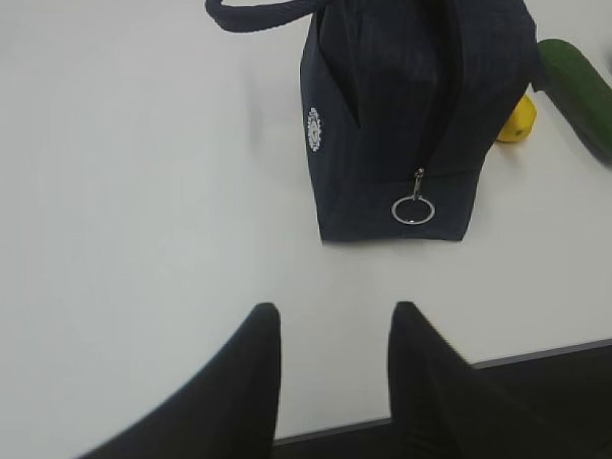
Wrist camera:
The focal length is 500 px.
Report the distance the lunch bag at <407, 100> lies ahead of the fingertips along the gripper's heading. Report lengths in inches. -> The gripper's remaining advance to be level with the lunch bag at <407, 100> is 8.1 in.
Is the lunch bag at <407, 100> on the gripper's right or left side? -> Horizontally, the lunch bag at <407, 100> is offset from the gripper to the right.
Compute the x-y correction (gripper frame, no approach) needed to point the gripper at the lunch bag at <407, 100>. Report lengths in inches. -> To center the lunch bag at <407, 100> on the tool axis, the gripper moves 1.8 in right and 0.9 in up.
